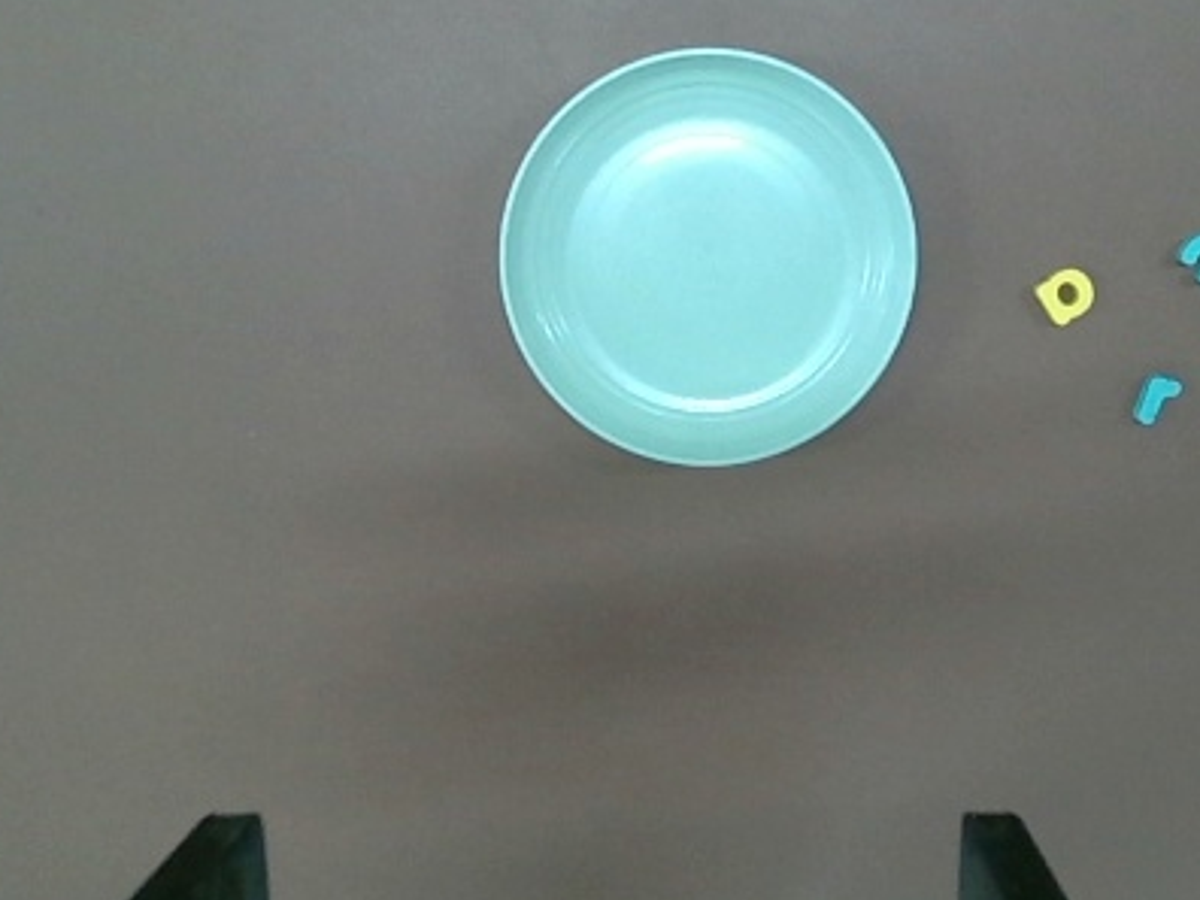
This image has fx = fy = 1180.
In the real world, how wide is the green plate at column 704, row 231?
The true width of the green plate at column 704, row 231 is 19.6 centimeters.
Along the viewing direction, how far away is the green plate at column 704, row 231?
Relative to the camera, the green plate at column 704, row 231 sits at a depth of 57.2 centimeters.
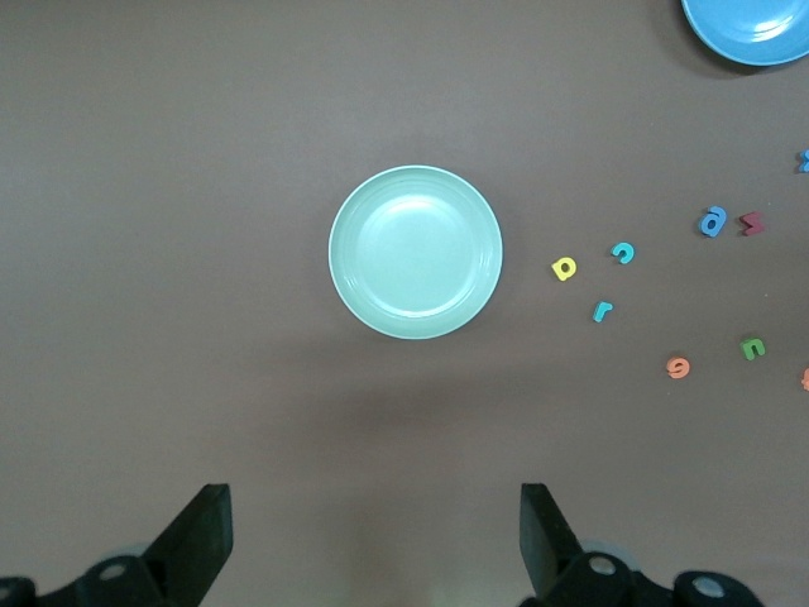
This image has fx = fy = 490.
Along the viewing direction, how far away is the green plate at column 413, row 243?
Relative to the camera, the green plate at column 413, row 243 sits at a depth of 57.3 centimeters.
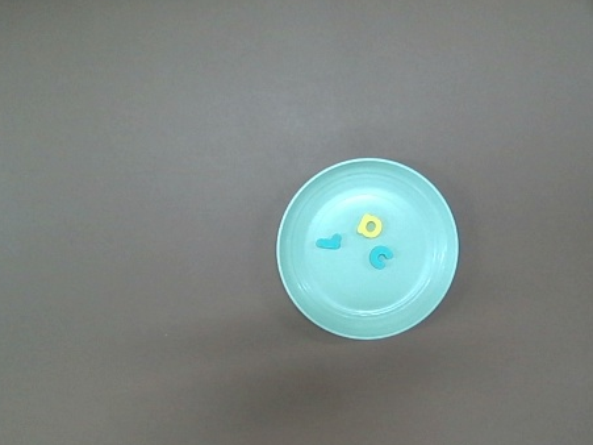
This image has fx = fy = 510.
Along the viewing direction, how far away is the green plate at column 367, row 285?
Relative to the camera, the green plate at column 367, row 285 sits at a depth of 57.7 centimeters.
